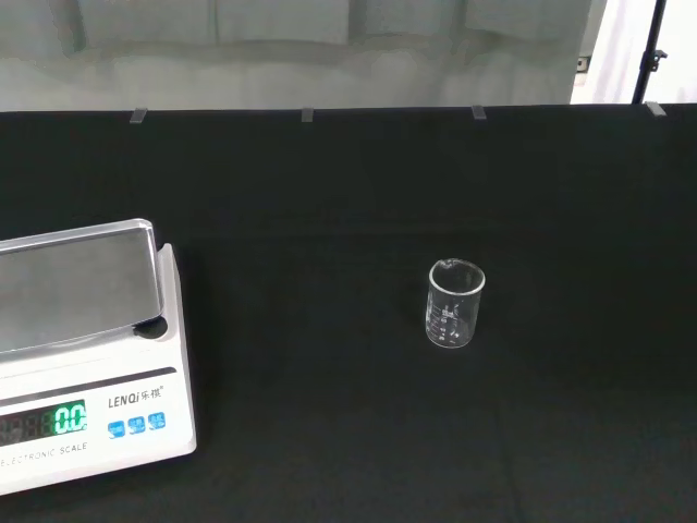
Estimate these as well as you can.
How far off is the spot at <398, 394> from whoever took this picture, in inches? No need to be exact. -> 24 inches
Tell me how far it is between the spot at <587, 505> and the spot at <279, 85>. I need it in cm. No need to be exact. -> 99 centimeters
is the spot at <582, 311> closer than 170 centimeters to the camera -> yes
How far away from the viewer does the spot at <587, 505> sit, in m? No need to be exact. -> 0.54 meters
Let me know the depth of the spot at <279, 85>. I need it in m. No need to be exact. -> 1.30 meters
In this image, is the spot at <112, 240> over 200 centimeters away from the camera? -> no
